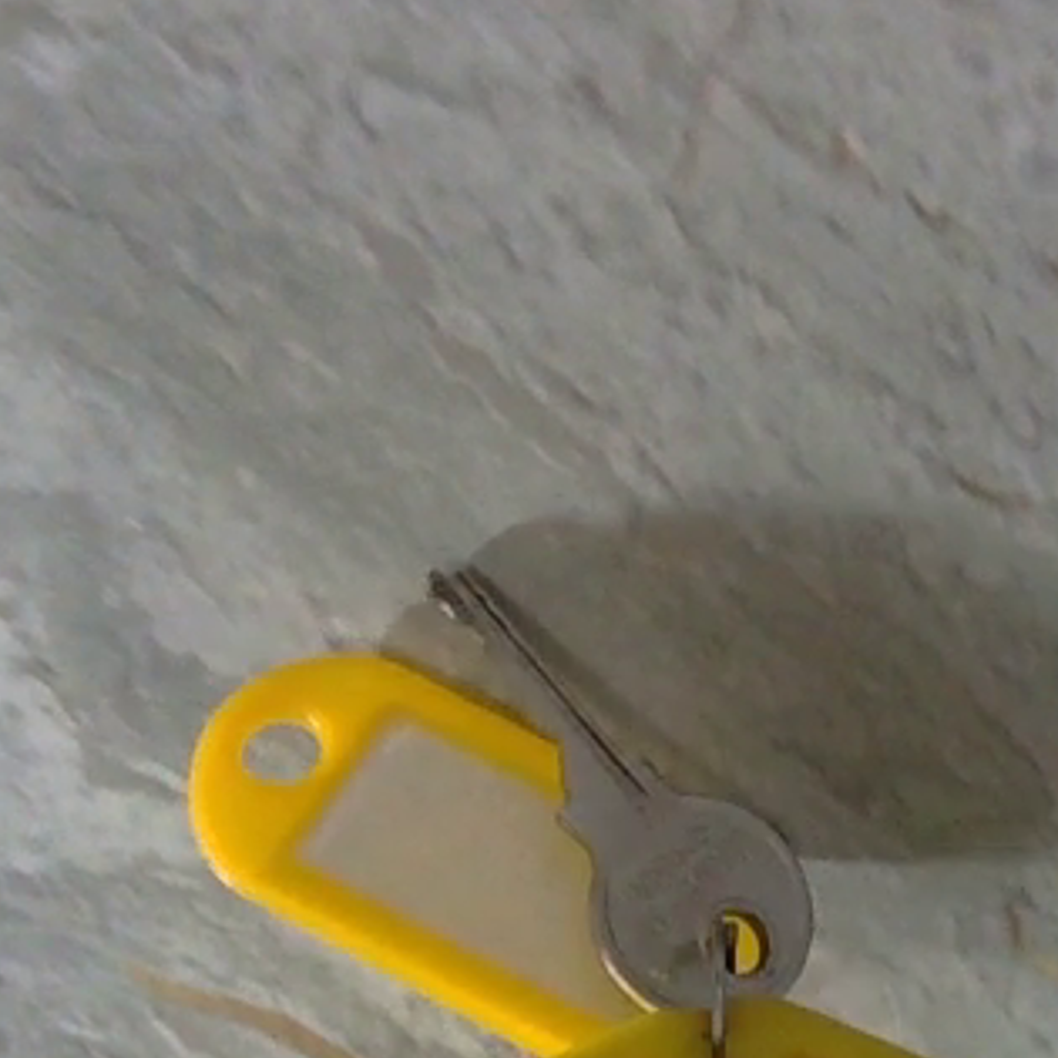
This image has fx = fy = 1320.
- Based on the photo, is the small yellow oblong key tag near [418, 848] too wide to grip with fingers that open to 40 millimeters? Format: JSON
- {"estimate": false}
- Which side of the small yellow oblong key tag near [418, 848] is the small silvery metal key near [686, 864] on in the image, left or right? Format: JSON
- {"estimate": "right"}
